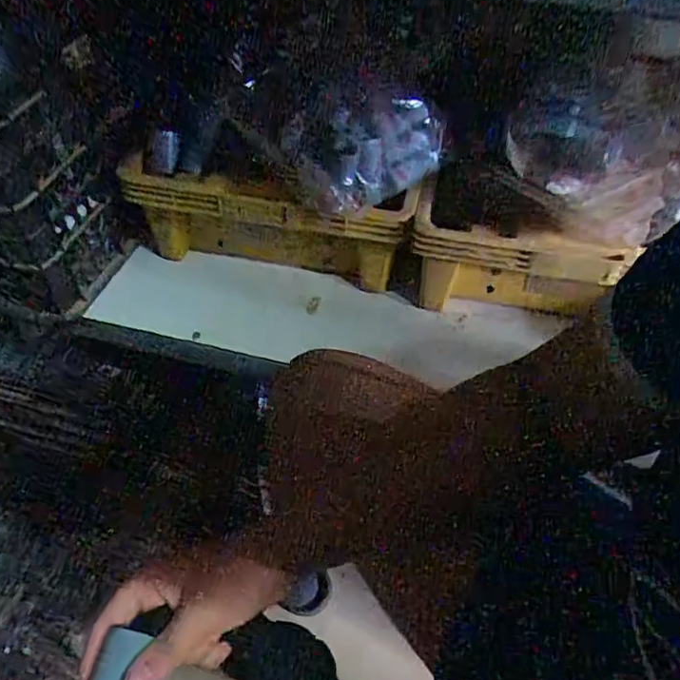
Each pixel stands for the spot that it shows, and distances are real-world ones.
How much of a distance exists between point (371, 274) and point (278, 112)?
0.227 metres

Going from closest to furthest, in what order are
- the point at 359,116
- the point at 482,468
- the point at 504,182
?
the point at 482,468, the point at 359,116, the point at 504,182

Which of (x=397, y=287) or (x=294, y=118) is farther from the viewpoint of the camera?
(x=397, y=287)

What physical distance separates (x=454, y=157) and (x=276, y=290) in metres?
0.270

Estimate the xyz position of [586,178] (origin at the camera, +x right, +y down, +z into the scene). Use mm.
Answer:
(249, -164, 598)

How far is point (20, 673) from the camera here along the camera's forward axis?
0.666m

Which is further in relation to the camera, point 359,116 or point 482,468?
point 359,116

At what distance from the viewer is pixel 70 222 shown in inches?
26.84

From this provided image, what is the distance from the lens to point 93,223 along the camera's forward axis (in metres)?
0.713

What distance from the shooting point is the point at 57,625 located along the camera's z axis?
70.1 centimetres

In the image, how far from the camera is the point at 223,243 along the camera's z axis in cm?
75.5

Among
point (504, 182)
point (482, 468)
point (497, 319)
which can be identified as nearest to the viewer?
point (482, 468)

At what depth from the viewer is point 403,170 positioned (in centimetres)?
63.5

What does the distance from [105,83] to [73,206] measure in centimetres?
14.7

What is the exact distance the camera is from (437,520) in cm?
48.6

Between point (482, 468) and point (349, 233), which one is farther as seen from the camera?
point (349, 233)

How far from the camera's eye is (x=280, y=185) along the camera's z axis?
609 mm

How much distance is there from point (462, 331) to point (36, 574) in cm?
60.0

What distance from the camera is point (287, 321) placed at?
757 mm

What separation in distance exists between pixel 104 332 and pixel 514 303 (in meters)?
0.497

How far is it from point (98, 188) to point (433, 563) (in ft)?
1.806

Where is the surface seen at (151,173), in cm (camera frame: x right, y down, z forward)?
(-21.3, -18.8, 66.7)

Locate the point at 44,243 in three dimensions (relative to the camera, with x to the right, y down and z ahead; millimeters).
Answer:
(-323, -105, 645)
